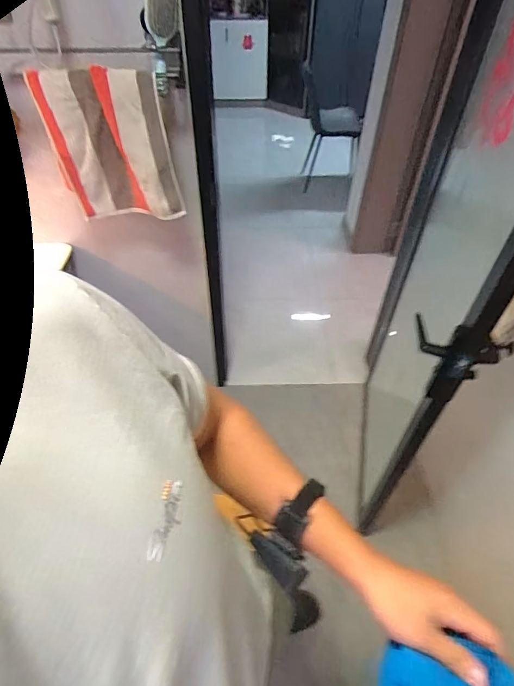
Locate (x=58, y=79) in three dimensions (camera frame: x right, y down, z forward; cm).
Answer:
(-45.8, -60.8, 92.8)

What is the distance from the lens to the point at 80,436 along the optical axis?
22.3cm

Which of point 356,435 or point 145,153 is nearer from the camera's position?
point 145,153

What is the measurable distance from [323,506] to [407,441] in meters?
0.647

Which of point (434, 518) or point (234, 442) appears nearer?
point (234, 442)

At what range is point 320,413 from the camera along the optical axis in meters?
1.915

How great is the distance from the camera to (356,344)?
1983 millimetres

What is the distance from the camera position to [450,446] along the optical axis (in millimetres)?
1215

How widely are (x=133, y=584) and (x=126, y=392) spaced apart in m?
0.107

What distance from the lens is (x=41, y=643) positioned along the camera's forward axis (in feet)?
0.591

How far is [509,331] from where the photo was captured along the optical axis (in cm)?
104.8

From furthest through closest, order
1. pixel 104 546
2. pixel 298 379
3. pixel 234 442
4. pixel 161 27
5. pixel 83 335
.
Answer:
pixel 298 379 > pixel 161 27 > pixel 234 442 > pixel 83 335 > pixel 104 546

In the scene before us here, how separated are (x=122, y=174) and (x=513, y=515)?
4.457 feet

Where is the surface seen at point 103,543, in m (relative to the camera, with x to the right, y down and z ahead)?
(-0.081, 0.106, 0.212)

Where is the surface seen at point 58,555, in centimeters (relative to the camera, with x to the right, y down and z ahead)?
(-9.7, 10.4, 19.7)

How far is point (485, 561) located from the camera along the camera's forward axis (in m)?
1.083

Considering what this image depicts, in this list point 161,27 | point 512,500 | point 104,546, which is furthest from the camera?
point 512,500

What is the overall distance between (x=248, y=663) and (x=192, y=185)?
117.6cm

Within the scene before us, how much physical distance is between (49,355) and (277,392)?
1819mm

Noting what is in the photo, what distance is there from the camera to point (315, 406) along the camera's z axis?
1.934m

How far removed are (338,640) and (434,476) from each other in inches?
23.28

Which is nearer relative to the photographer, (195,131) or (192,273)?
(195,131)

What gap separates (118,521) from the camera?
0.221m
